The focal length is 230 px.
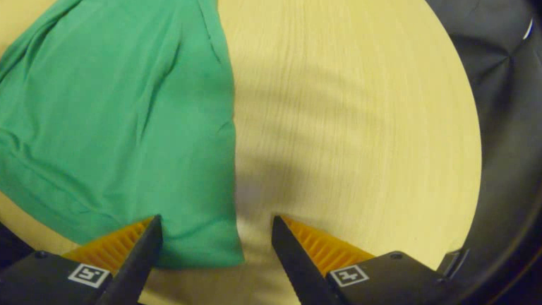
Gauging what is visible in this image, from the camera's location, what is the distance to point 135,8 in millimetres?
159

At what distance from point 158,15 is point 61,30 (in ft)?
0.419

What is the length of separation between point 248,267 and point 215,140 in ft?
0.346

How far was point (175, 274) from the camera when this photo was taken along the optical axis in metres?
0.129

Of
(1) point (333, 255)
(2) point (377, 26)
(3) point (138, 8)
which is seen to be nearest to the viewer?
(1) point (333, 255)

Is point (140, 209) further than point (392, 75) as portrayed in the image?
No

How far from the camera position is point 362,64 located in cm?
19.5

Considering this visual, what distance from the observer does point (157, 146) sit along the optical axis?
0.143m

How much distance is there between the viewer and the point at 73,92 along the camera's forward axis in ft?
0.422

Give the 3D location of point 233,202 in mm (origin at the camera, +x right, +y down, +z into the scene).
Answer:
(-23, 38, 145)

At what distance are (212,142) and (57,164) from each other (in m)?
0.130

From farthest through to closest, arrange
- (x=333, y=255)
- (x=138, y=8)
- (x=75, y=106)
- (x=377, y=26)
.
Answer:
(x=377, y=26) → (x=138, y=8) → (x=75, y=106) → (x=333, y=255)

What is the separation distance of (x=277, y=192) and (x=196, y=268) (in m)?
0.084

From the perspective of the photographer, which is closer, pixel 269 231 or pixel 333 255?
pixel 333 255

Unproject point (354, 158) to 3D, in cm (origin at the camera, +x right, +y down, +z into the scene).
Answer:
(6.6, 0.7, 16.9)

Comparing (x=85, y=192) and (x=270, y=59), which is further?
(x=270, y=59)

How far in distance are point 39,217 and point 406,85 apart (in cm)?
38.2

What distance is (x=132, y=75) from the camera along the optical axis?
0.475ft

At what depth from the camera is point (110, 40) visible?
0.146m

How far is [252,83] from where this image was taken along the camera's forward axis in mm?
167

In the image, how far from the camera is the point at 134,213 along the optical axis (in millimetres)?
131

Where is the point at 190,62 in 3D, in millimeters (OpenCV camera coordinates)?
(-62, -82, 159)

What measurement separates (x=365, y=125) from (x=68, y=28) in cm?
32.9
